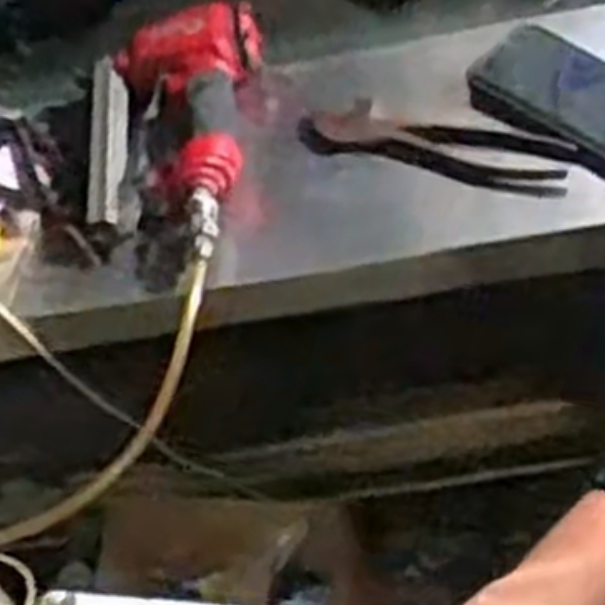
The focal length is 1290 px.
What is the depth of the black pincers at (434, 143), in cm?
101.8
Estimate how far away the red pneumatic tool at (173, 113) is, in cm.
102.1
